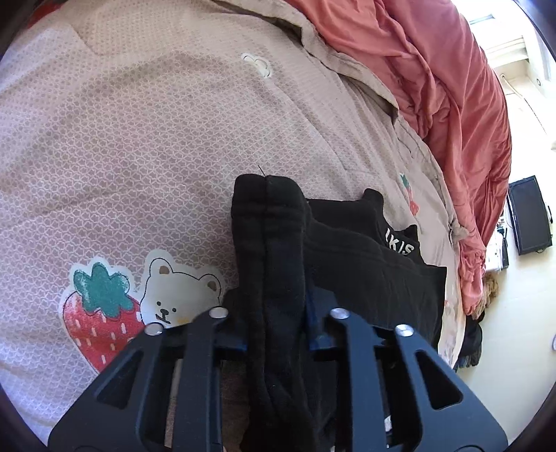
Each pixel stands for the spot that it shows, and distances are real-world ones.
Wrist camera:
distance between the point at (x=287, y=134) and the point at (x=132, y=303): 15.5 cm
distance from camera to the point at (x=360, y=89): 27.8 cm
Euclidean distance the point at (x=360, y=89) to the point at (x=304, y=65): 12.8 cm
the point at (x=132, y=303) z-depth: 7.9 cm
